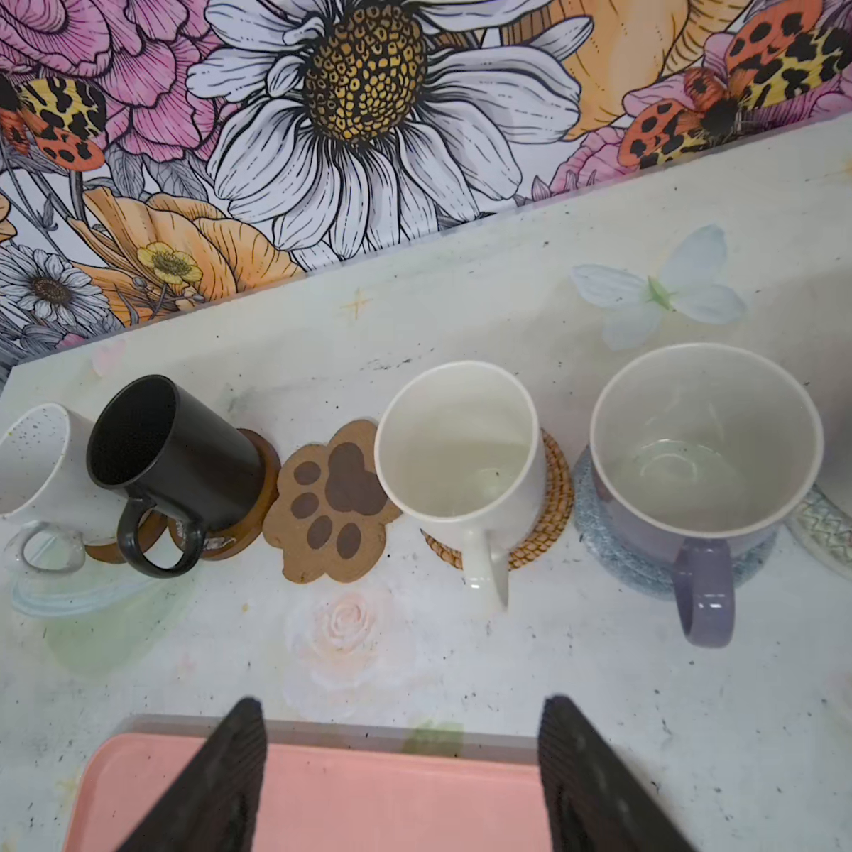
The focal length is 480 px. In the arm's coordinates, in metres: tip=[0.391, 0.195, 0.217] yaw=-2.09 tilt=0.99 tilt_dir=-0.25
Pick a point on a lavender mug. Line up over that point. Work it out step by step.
Lavender mug: pixel (710, 471)
Where the gripper would land: (536, 714)
Error right in the image ≈ 0.115 m
Error up in the image ≈ 0.115 m
Image right, in the arm's axes = (cos(yaw), sin(yaw)) = (cos(-2.09), sin(-2.09)) = (-0.496, -0.868)
Image up, in the arm's axes = (-sin(yaw), cos(yaw)) = (0.868, -0.496)
Move = error right × image right + error up × image up = 0.115 × (-0.496, -0.868) + 0.115 × (0.868, -0.496) = (0.043, -0.157) m
Target = tip + move = (0.391, 0.195) + (0.043, -0.157) = (0.434, 0.038) m
Length of the move = √(0.043² + (-0.157)²) = 0.163 m
Lined up already (within 0.02 m)? 0.163 ≥ 0.02, so no
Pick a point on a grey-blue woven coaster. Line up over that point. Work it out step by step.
Grey-blue woven coaster: pixel (639, 572)
Where the gripper would land: (536, 714)
Error right in the image ≈ 0.067 m
Error up in the image ≈ 0.066 m
Image right, in the arm's axes = (cos(yaw), sin(yaw)) = (cos(-2.09), sin(-2.09)) = (-0.496, -0.868)
Image up, in the arm's axes = (-sin(yaw), cos(yaw)) = (0.868, -0.496)
Move = error right × image right + error up × image up = 0.067 × (-0.496, -0.868) + 0.066 × (0.868, -0.496) = (0.024, -0.091) m
Target = tip + move = (0.391, 0.195) + (0.024, -0.091) = (0.415, 0.104) m
Length of the move = √(0.024² + (-0.091)²) = 0.094 m
Lined up already (within 0.02 m)? 0.094 ≥ 0.02, so no
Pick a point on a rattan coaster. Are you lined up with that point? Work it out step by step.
Rattan coaster: pixel (549, 527)
Where the gripper would land: (536, 714)
Error right in the image ≈ 0.022 m
Error up in the image ≈ 0.097 m
Image right, in the arm's axes = (cos(yaw), sin(yaw)) = (cos(-2.09), sin(-2.09)) = (-0.496, -0.868)
Image up, in the arm's axes = (-sin(yaw), cos(yaw)) = (0.868, -0.496)
Move = error right × image right + error up × image up = 0.022 × (-0.496, -0.868) + 0.097 × (0.868, -0.496) = (0.073, -0.067) m
Target = tip + move = (0.391, 0.195) + (0.073, -0.067) = (0.464, 0.128) m
Length of the move = √(0.073² + (-0.067)²) = 0.099 m
Lined up (within 0.02 m)? 0.099 ≥ 0.02, so no
